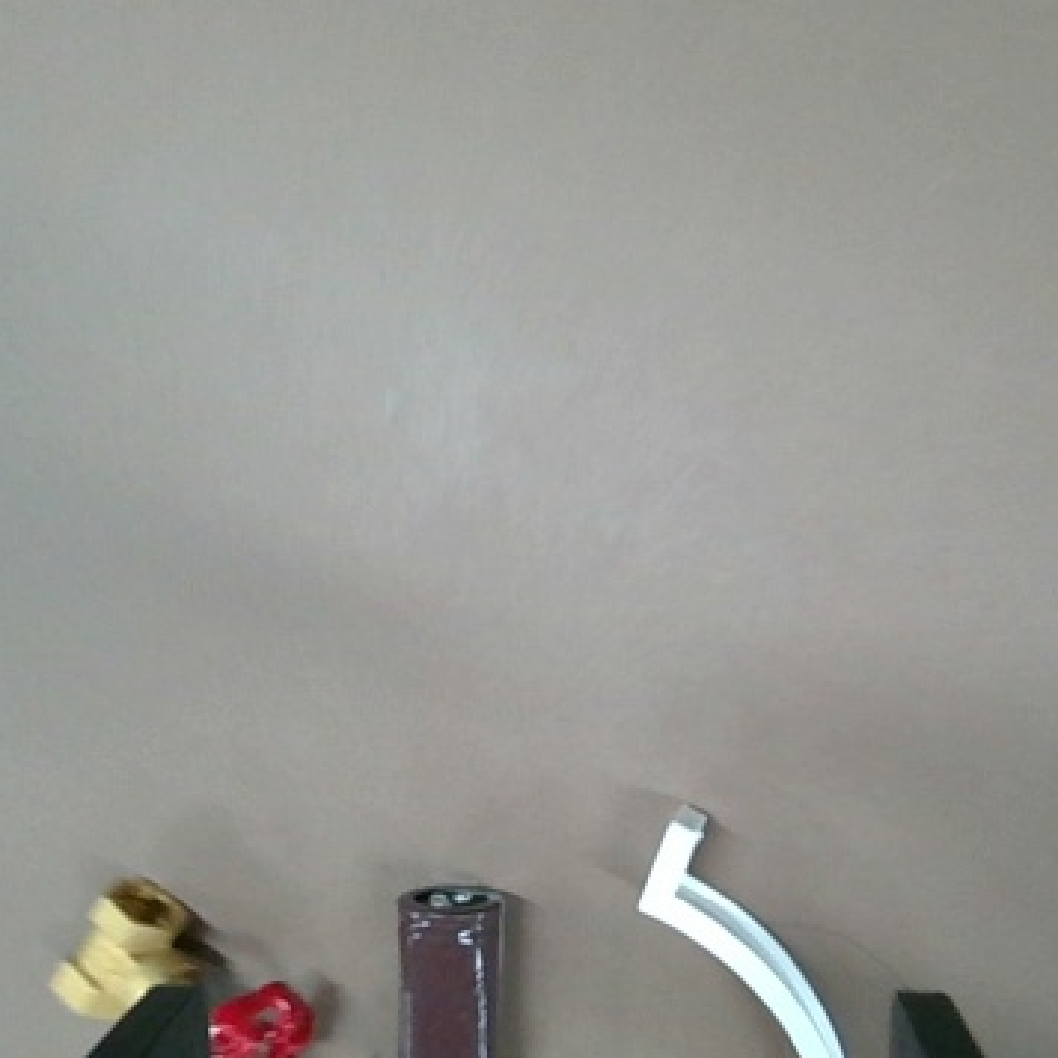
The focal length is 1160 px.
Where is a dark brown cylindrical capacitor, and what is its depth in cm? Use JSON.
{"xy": [450, 1003], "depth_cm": 30.7}
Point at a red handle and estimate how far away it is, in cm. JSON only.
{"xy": [265, 1029], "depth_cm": 31.5}
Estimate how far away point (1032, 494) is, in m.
0.30
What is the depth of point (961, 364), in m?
0.30
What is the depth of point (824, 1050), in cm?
29.2
